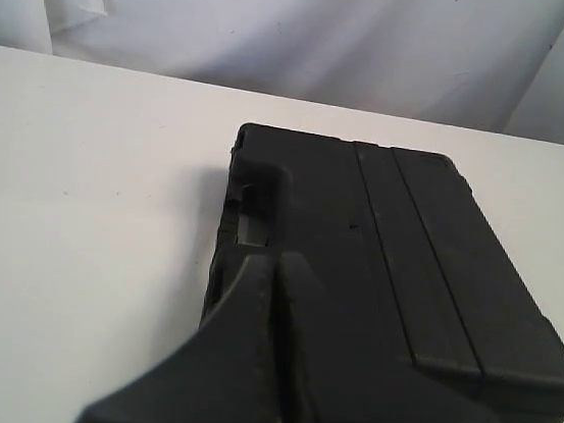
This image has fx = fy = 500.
Prompt: Depth to the case at (426, 280), please.
[1] 331 millimetres [2] 682 millimetres [3] 979 millimetres [4] 475 millimetres
Response: 1

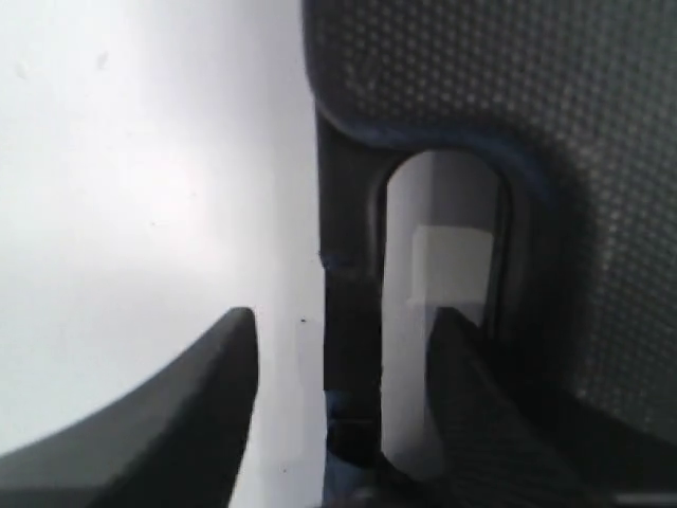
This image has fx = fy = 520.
Prompt: Depth to the spot at (315, 309), please.
[1] 159 millimetres [2] 347 millimetres
Response: 1

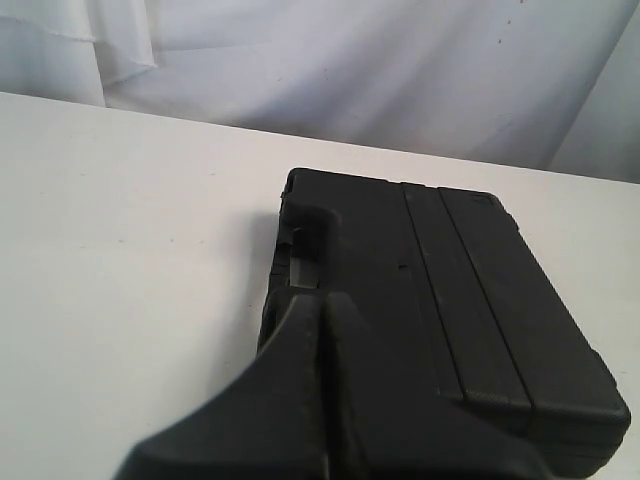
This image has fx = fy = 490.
Prompt: Depth to the case at (450, 311), please.
[1] 325 millimetres [2] 189 millimetres
Response: 1

